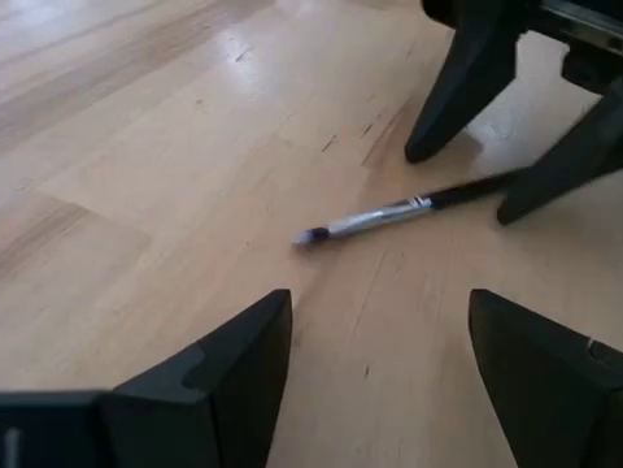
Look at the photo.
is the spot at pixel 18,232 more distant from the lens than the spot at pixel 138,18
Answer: no
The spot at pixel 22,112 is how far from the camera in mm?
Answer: 168 millimeters
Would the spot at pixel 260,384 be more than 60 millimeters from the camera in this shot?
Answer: yes
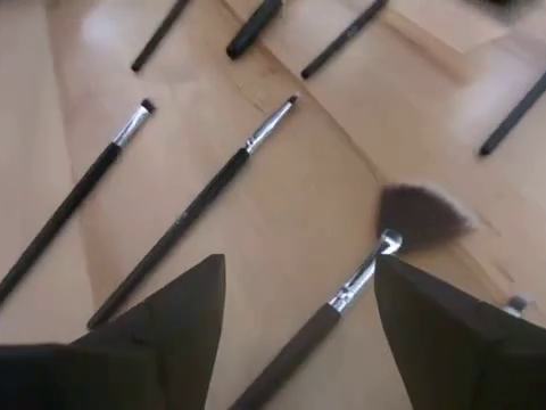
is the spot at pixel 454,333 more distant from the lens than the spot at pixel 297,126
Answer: no
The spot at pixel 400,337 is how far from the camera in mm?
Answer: 90 millimeters
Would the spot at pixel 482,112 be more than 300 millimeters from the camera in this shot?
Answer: no
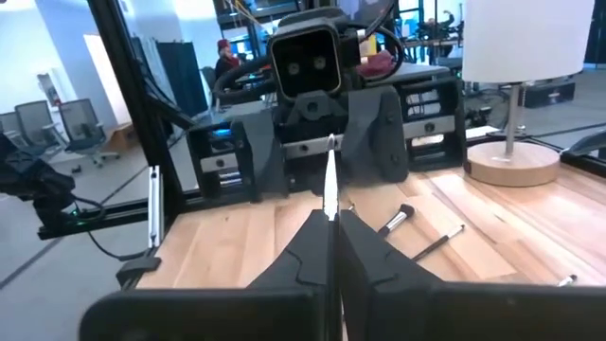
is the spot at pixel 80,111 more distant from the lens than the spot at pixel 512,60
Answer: yes
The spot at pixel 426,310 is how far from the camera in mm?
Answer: 43 millimeters
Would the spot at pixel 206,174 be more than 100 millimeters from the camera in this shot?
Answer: yes
